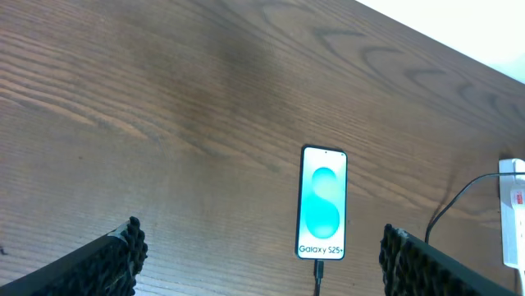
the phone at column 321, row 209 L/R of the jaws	right
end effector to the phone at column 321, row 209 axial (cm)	23.6
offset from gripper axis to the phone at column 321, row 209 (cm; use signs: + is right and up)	8.3, -17.6
